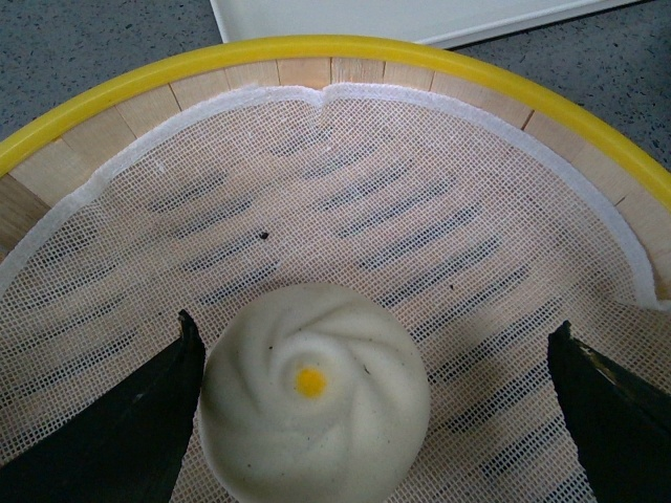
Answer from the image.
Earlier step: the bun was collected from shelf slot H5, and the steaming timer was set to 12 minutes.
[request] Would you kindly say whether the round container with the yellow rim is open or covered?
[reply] It is open
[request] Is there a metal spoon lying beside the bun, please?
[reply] No, there isn't
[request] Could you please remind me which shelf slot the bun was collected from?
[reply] The bun was collected from shelf slot H5.
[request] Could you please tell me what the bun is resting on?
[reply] A pale mesh cloth liner
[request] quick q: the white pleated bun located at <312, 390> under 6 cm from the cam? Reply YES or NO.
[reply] NO
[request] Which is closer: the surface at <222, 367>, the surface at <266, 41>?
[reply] the surface at <222, 367>
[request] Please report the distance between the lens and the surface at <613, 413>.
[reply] 8 cm
